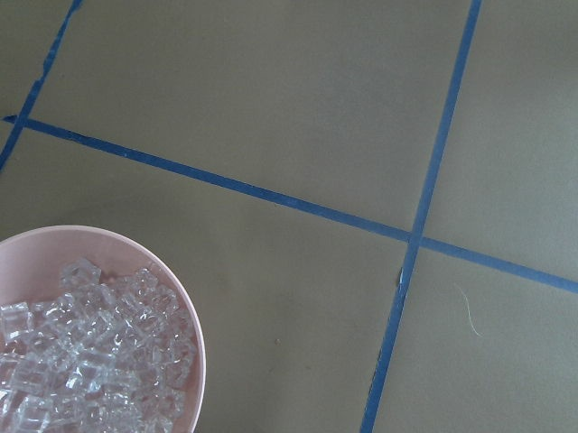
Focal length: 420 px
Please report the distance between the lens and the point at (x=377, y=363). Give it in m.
Estimated at 0.367 m.
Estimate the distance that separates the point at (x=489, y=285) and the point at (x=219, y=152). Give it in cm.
That's roughly 28.2 cm.
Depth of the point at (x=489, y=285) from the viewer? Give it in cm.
Approximately 38.0 cm.
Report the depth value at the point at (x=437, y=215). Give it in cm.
About 39.3 cm from the camera.
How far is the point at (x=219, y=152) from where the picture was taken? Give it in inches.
Approximately 16.0 in.
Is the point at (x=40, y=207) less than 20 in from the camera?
Yes.
